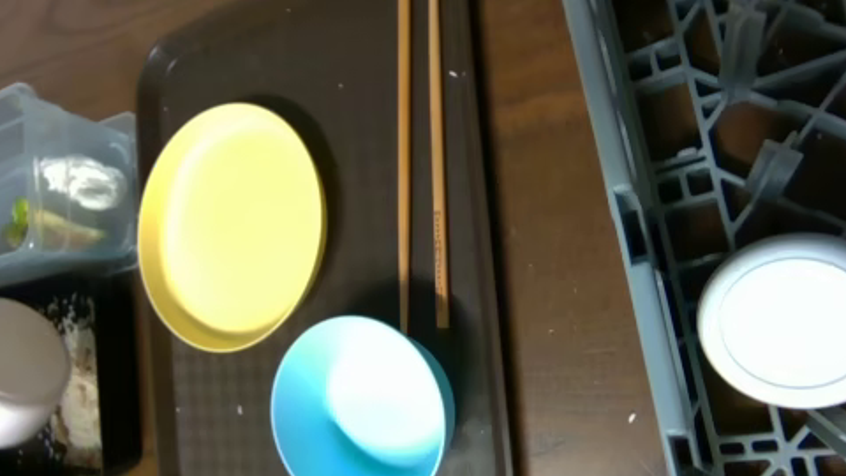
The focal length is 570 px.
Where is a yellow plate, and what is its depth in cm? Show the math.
Position in the image: (231, 210)
Edge pixels: (230, 104), (230, 349)
Apparent span = 349 − 104 = 245 px
Physical span ≈ 18.3 cm
Distance = focal length × physical span ÷ apparent span = 570 × 18.3 ÷ 245 = 42.6 cm
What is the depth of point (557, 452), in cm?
32.5
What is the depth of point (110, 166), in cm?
48.8
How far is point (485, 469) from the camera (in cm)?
34.3
